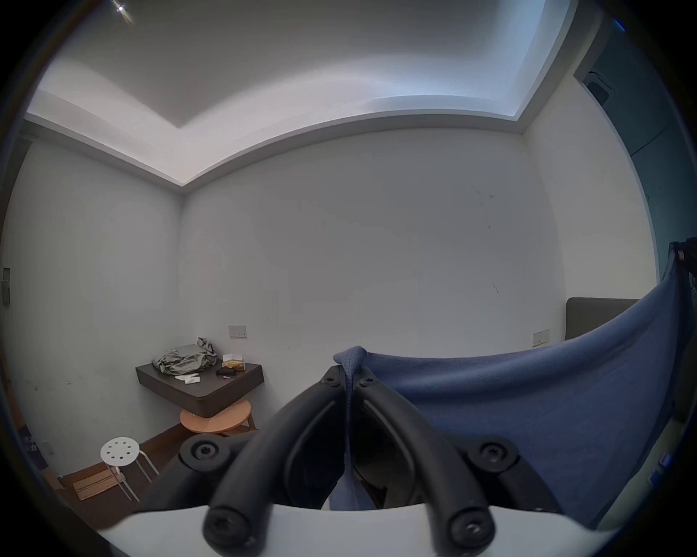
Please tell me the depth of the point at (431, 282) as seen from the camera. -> 1.15 metres
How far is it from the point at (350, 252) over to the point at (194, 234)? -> 1.48 metres
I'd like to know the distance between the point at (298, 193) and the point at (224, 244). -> 0.73 metres
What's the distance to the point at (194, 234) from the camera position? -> 1.53 metres
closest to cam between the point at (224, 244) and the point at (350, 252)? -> The point at (350, 252)
